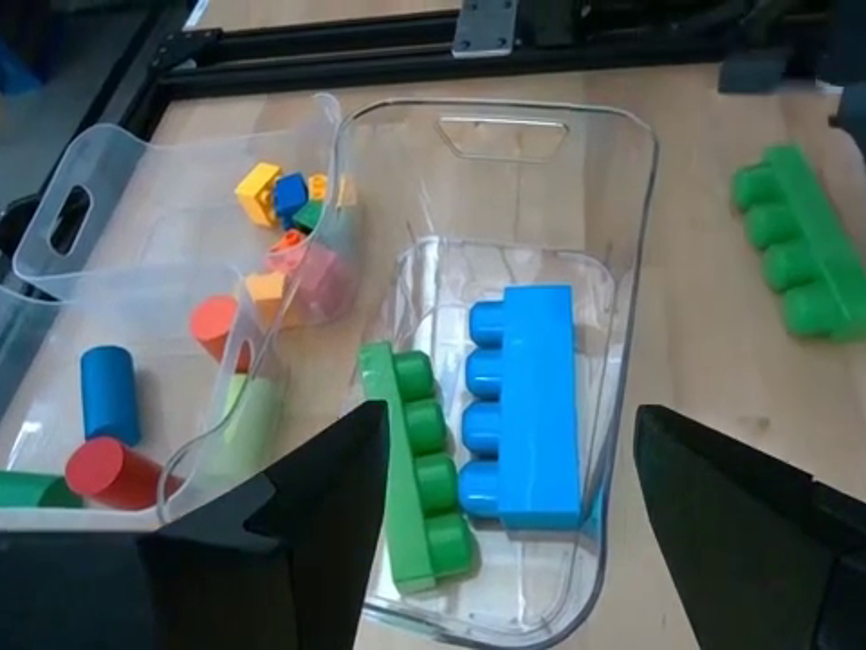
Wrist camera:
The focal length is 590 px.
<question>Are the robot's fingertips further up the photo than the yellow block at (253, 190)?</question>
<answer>No.</answer>
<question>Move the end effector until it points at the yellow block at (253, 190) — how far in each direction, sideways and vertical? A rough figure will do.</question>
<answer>148 millimetres to the left / 8 millimetres up.</answer>
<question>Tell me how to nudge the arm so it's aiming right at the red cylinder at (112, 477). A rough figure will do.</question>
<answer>173 millimetres to the left / 108 millimetres down.</answer>
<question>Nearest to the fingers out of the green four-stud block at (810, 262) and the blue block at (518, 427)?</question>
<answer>The blue block.</answer>
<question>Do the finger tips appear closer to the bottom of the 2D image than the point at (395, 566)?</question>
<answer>No.</answer>
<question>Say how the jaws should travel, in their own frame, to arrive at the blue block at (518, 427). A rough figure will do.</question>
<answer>25 millimetres to the right / 88 millimetres down / 160 millimetres forward.</answer>
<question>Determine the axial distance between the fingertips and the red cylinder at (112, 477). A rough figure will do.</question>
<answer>About 144 millimetres.</answer>
